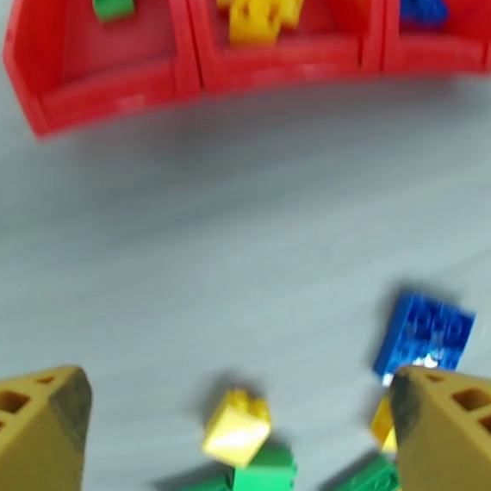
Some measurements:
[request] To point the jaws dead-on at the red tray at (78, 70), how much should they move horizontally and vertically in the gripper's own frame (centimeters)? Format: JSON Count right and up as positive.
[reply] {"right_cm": -12.2, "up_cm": 7.5}
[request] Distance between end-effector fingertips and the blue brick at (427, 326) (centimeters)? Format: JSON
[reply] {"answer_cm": 18.4}
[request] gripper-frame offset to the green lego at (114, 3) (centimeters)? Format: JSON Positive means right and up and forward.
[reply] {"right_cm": -9.2, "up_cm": 12.8, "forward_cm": 22.3}
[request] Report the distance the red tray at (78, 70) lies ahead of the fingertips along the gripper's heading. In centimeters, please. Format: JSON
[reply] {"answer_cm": 21.5}
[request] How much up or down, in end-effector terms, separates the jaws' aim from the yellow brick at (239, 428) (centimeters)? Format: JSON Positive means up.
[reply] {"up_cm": -12.0}
